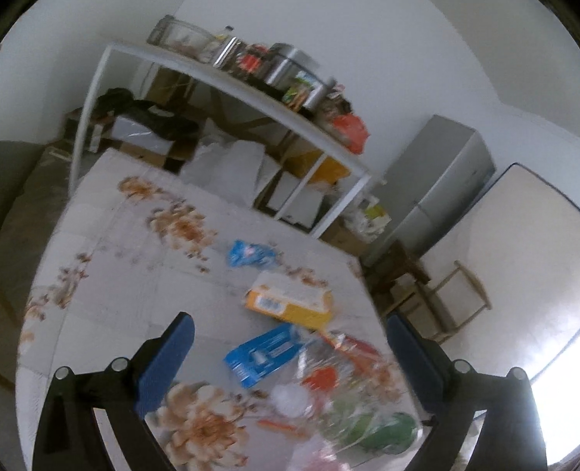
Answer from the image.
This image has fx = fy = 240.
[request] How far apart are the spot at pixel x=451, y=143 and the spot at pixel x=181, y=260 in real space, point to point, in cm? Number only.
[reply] 215.6
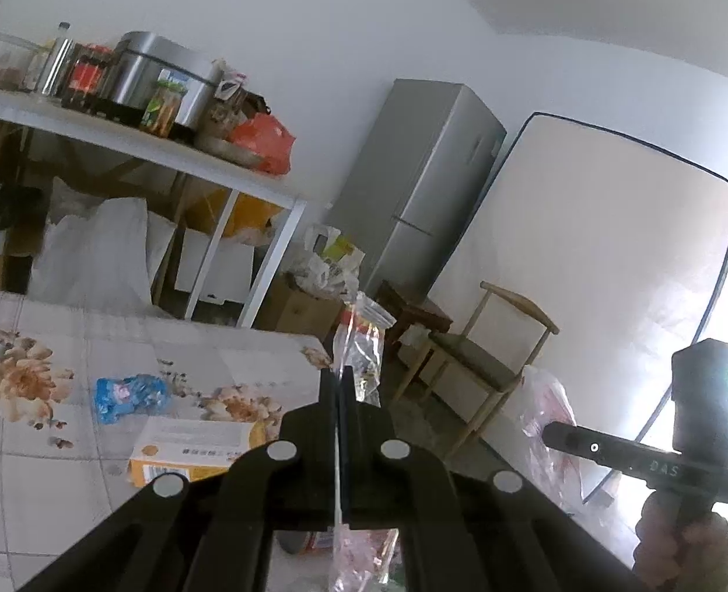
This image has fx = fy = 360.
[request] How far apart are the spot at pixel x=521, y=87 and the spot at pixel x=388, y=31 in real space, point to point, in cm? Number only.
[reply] 116.1
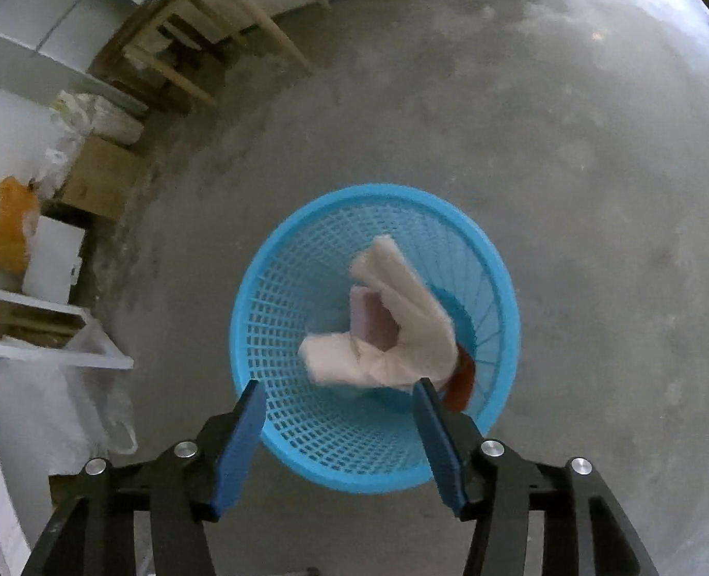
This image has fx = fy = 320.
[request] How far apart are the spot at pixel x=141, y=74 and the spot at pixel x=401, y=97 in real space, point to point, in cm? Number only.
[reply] 91.3
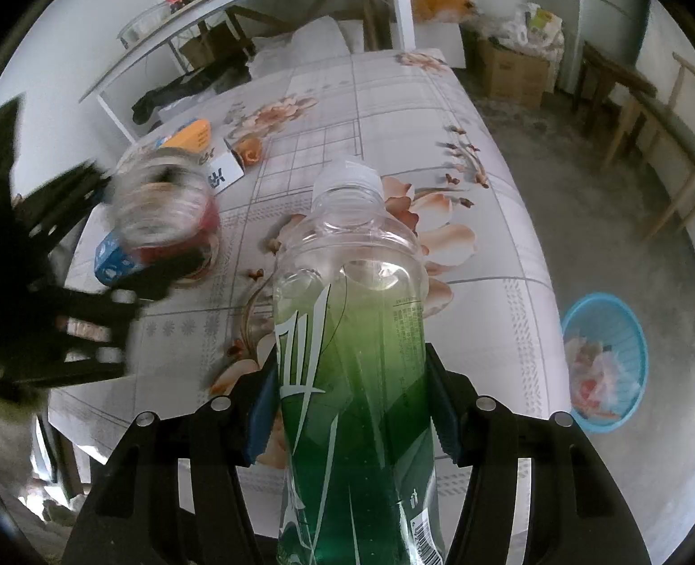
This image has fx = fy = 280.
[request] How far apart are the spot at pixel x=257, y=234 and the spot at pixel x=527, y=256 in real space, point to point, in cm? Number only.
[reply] 18.1
